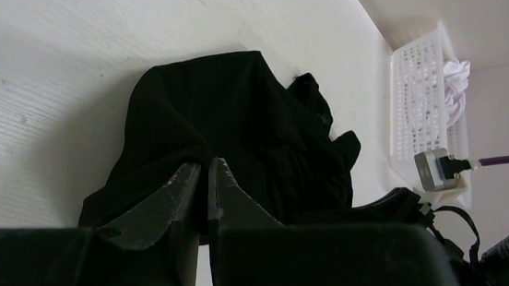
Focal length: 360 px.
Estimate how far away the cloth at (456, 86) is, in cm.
83.6
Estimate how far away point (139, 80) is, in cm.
28.7
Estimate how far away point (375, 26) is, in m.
0.763
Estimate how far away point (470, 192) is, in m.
0.783
